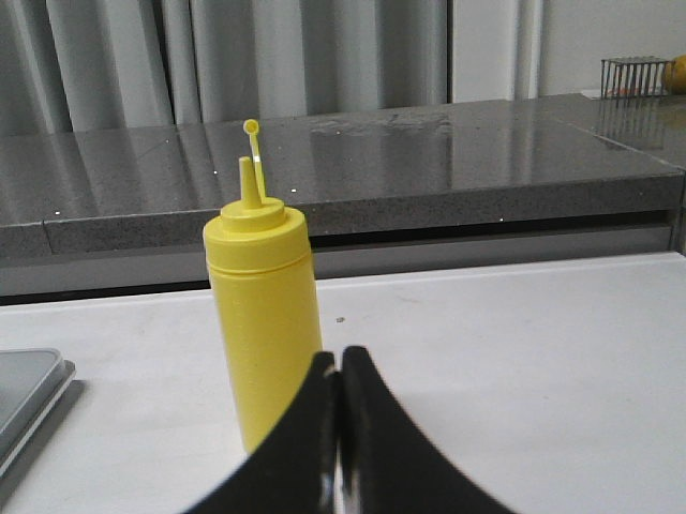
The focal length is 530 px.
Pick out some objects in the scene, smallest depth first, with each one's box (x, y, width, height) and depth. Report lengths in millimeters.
1. yellow squeeze bottle: [204, 120, 118, 332]; 293 mm
2. gray tray: [0, 349, 75, 130]; 402 mm
3. orange round object: [662, 55, 24, 39]; 1036 mm
4. black wire basket: [600, 56, 74, 43]; 1066 mm
5. gray curtain: [0, 0, 449, 136]; 1089 mm

